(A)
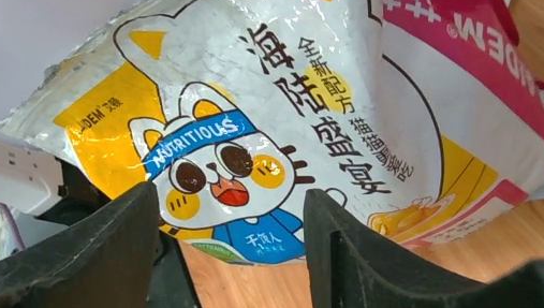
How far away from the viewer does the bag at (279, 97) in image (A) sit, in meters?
Around 0.226 metres

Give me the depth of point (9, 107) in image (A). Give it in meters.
Around 0.808 metres

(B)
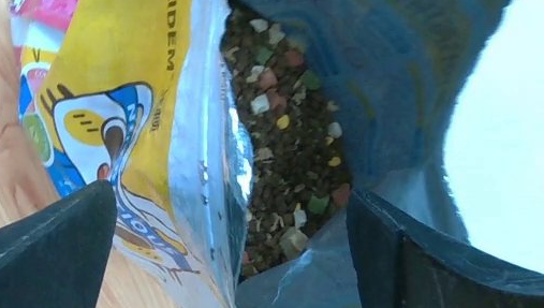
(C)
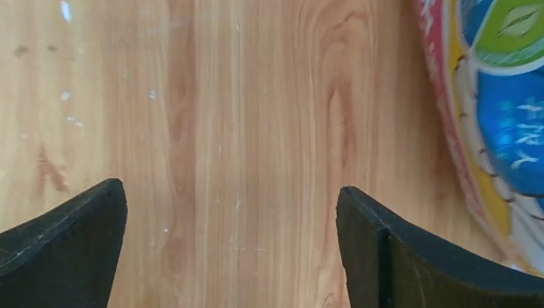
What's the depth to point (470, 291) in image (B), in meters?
Around 0.067 metres

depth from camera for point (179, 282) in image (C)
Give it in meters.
Around 0.243 metres

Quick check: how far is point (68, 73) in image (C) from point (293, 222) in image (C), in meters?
Around 0.145 metres

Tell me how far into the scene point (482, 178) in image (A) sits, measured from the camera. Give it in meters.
Around 0.256 metres

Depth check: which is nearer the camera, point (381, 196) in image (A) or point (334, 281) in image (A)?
Point (334, 281) in image (A)

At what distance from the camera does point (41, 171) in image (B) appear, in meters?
Around 0.339 metres

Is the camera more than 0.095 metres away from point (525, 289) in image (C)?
Nope

